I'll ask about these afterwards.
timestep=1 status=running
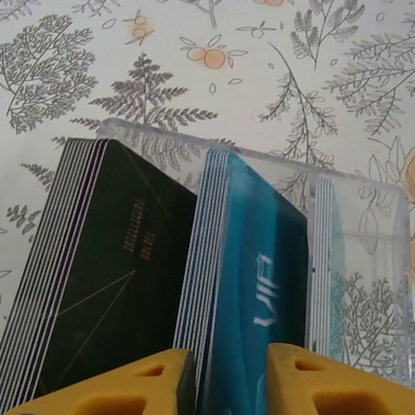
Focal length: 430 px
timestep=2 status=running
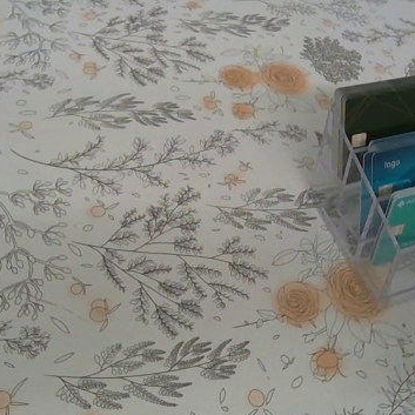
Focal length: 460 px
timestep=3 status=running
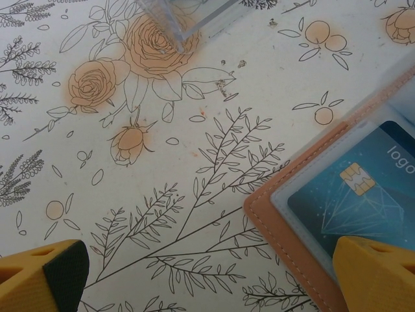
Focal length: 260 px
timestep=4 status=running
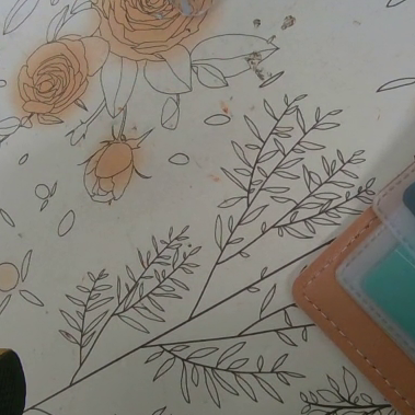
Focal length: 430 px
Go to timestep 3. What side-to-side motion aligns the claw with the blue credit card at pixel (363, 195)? Right 6.0 centimeters.
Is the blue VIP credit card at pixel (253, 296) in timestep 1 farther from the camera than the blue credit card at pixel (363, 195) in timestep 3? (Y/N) Y.
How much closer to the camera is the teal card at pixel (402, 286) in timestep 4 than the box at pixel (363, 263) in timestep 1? 7.8 centimeters.
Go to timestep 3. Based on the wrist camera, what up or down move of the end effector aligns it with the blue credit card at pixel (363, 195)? Up 1.6 centimeters.
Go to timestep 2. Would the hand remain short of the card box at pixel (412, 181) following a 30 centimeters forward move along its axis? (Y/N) N.
